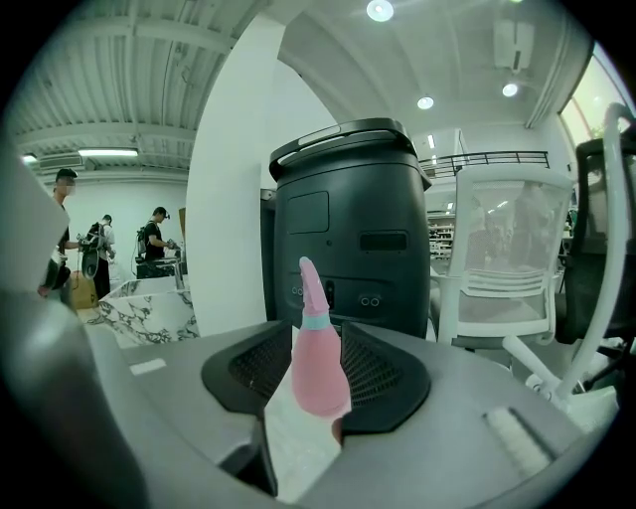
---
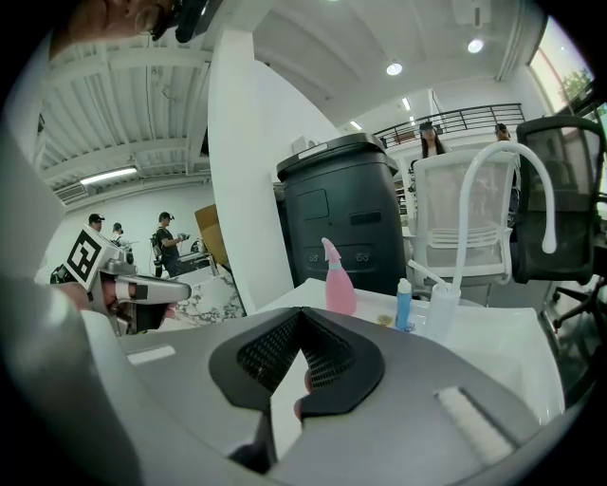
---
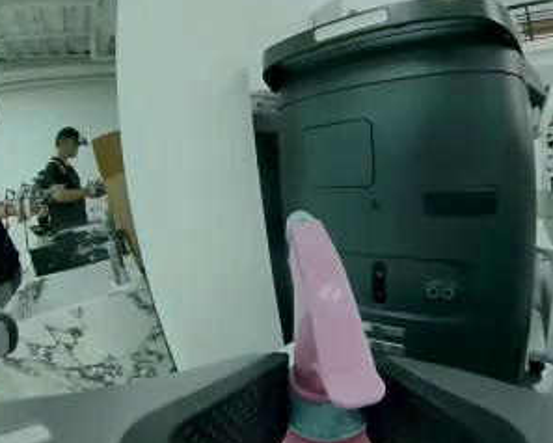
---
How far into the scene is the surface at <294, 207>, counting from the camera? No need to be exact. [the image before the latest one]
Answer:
approx. 69 centimetres
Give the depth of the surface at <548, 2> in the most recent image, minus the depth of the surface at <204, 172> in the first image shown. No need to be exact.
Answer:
230 centimetres
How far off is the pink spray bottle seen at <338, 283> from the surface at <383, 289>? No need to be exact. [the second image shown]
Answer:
approx. 35 centimetres
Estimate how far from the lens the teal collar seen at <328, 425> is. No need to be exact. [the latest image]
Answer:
approx. 8 centimetres
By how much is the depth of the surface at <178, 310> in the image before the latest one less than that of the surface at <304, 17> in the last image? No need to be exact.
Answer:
103 centimetres
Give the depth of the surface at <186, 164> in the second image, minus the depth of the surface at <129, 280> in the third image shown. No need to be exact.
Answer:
139 centimetres
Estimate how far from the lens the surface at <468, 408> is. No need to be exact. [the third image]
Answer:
approx. 5 centimetres
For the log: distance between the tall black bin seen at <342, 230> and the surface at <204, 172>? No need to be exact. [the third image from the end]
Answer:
approx. 45 centimetres
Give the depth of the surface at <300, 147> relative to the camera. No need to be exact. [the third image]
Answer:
approx. 57 centimetres
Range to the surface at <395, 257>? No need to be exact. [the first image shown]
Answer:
approx. 36 centimetres
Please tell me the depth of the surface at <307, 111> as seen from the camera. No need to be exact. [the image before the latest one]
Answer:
approx. 209 centimetres
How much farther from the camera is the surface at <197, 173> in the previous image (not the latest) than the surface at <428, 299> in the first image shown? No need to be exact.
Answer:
245 centimetres
